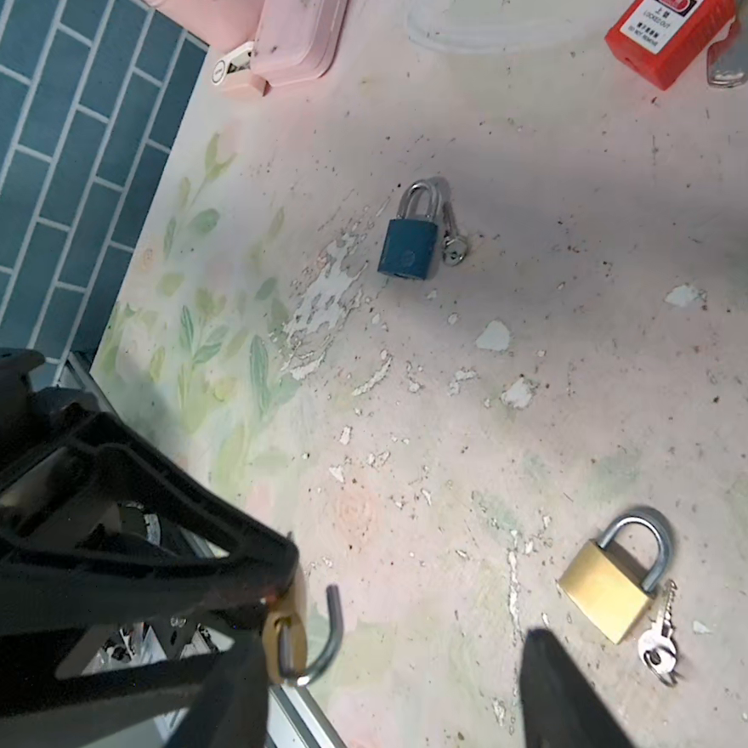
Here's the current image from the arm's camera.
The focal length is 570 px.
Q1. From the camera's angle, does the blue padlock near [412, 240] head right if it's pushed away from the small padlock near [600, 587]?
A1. No.

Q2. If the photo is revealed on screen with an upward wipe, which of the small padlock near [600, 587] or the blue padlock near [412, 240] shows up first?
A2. The small padlock.

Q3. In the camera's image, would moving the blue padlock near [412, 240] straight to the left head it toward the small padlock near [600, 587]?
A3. No.

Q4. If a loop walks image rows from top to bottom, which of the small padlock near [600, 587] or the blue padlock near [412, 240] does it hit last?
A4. The small padlock.

